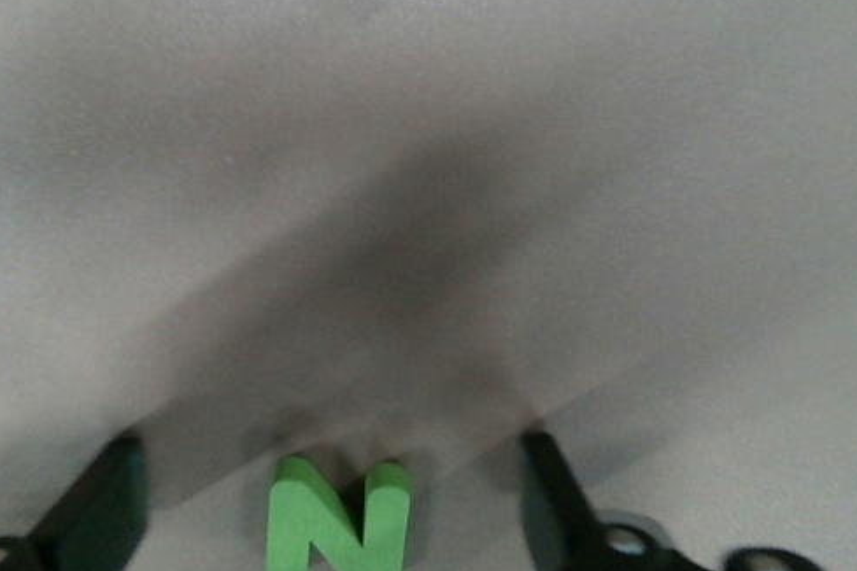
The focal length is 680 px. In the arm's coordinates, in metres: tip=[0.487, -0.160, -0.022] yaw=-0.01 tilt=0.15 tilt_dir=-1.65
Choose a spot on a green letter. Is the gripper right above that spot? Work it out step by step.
Green letter: pixel (307, 510)
Spot straight below the gripper: (334, 449)
Error right in the picture ≈ -0.003 m
Error up in the picture ≈ 0.004 m
Picture right, in the arm's axes = (cos(yaw), sin(yaw)) = (cos(-0.01), sin(-0.01)) = (1.000, -0.010)
Picture up, in the arm's axes = (-sin(yaw), cos(yaw)) = (0.010, 1.000)
Move = error right * picture right + error up * picture up = -0.003 * (1.000, -0.010) + 0.004 * (0.010, 1.000) = (-0.003, 0.004) m
Goal = tip + move = (0.487, -0.160) + (-0.003, 0.004) = (0.484, -0.156) m
Distance to move = sqrt((-0.003)^2 + 0.004^2) = 0.005 m
Lined up (within 0.02 m)? 0.005 < 0.02, so yes
